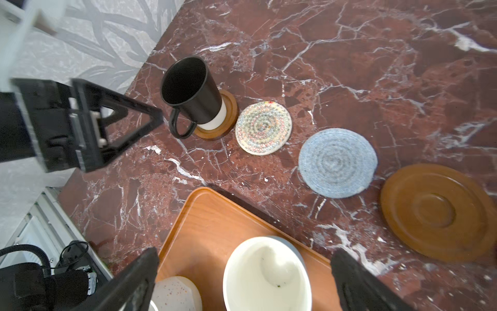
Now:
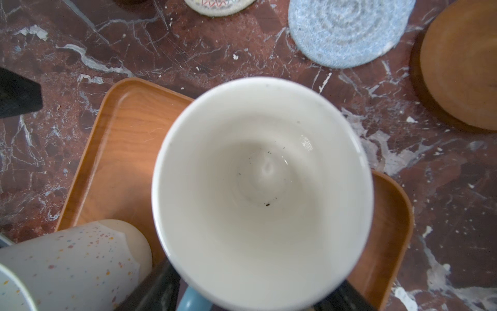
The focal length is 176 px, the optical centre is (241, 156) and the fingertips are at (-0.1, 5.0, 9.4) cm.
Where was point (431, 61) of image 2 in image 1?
[388, 204]
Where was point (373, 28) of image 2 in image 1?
[351, 176]
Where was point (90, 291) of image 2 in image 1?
out of view
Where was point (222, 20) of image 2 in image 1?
[259, 157]
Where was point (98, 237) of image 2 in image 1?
[180, 289]
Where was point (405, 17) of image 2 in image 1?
[371, 172]
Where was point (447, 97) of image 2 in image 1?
[401, 230]
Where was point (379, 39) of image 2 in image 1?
[355, 184]
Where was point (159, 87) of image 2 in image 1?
[220, 195]
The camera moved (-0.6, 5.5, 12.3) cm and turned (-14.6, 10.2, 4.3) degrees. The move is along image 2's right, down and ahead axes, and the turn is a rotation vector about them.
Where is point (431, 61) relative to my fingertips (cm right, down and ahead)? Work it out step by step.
In image 1: (388, 204)
Lens distortion: small
With the camera's turn undone = (388, 204) rotated by (14.6, -10.2, -4.3) degrees = (339, 147)
Disparity in x = 339 - 431 = -92 px
Pixels from centre = 339 - 241 = 98 px
Depth = (focal length * move right - pixels from centre * move ahead) / disparity = (176 * (-0.6) - 98 * 12.3) / (-92) = (-105.6 - 1205.4) / (-92) = -1311 / (-92) = 14.2 cm
Right of the camera ≈ 15.3 cm
Down from the camera ≈ -7.2 cm
From the fingertips = (right, down, depth) - fingertips = (15.3, -7.2, 14.2) - (-0.1, 5.0, 9.4) = (15.4, -12.2, 4.8) cm
Between the fingers? no
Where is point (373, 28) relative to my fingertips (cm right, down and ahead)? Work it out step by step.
In image 1: (351, 176)
Lens distortion: small, but non-square pixels can throw off triangulation
Estimated depth ≈ 15.7 cm
Right of the camera ≈ 11.9 cm
Down from the camera ≈ -10.7 cm
From the fingertips = (right, down, depth) - fingertips = (11.9, -10.7, 15.7) - (-0.1, 5.0, 9.4) = (12.0, -15.7, 6.3) cm
Between the fingers? no
